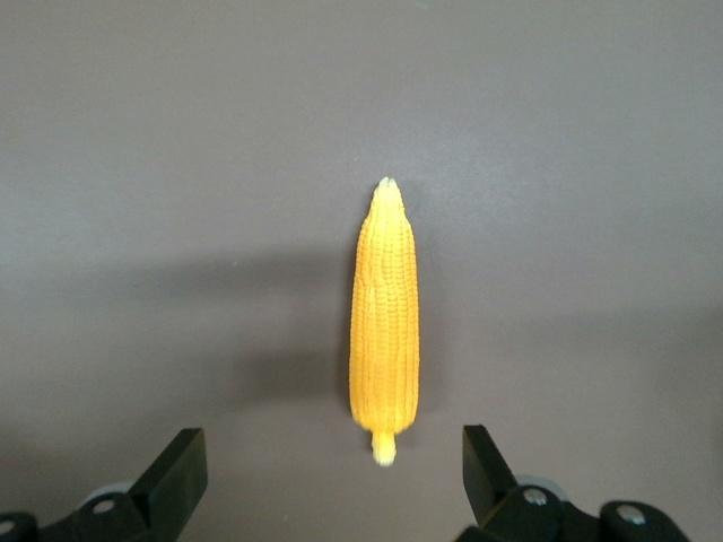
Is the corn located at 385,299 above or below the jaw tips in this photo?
above
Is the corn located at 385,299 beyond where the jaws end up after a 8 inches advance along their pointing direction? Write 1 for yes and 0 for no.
0
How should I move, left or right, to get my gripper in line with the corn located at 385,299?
right
